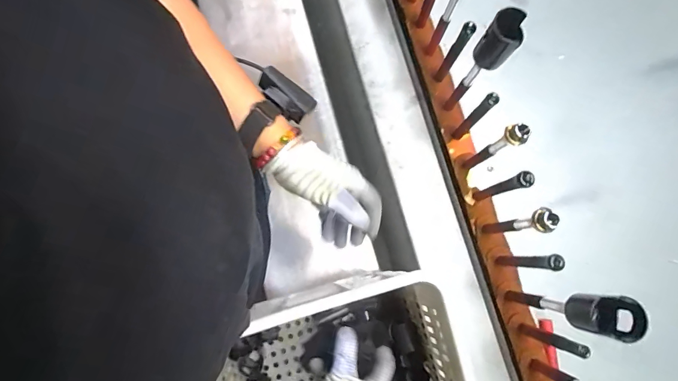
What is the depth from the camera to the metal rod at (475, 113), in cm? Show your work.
Edge pixels: (452, 139), (497, 94)
Real size across the view ≈ 9.4 cm
Apparent size = sqrt((497 - 452)^2 + (139 - 94)^2) = 64 px
Focal length ≈ 370 px
Distance = focal length * real size / apparent size = 370 * 9.4 / 64 = 54.3 cm
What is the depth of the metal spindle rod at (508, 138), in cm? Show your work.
Edge pixels: (461, 164), (530, 131)
Real size across the view ≈ 10.8 cm
Apparent size = sqrt((530 - 461)^2 + (164 - 131)^2) = 76 px
Distance = focal length * real size / apparent size = 370 * 10.8 / 76 = 52.6 cm
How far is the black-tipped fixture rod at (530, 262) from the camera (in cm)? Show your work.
Edge pixels: (494, 262), (565, 262)
Real size across the view ≈ 9.7 cm
Apparent size = 565 - 494 = 71 px
Distance = focal length * real size / apparent size = 370 * 9.7 / 71 = 50.5 cm
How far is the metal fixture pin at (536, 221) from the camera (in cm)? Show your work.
Edge pixels: (482, 225), (558, 224)
Real size across the view ≈ 10.2 cm
Apparent size = sqrt((558 - 482)^2 + (225 - 224)^2) = 76 px
Distance = focal length * real size / apparent size = 370 * 10.2 / 76 = 49.7 cm
